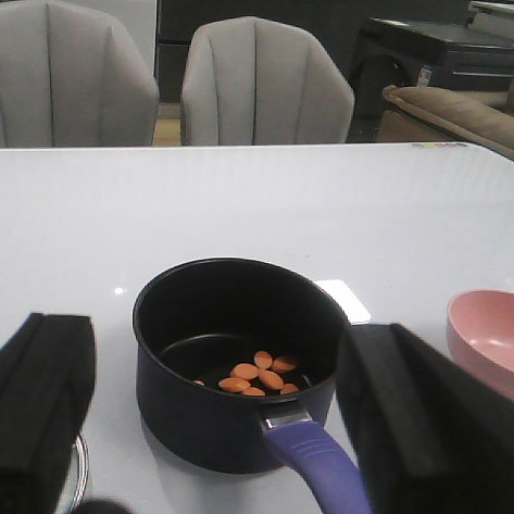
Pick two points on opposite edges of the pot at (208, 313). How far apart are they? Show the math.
Actual span ≈ 17.4 cm
Edges: (232, 259), (255, 472)
Span in the image = sqrt((255 - 232)^2 + (472 - 259)^2) = 214 px
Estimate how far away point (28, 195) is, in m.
0.749
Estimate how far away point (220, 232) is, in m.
0.710
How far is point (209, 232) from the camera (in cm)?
70.7
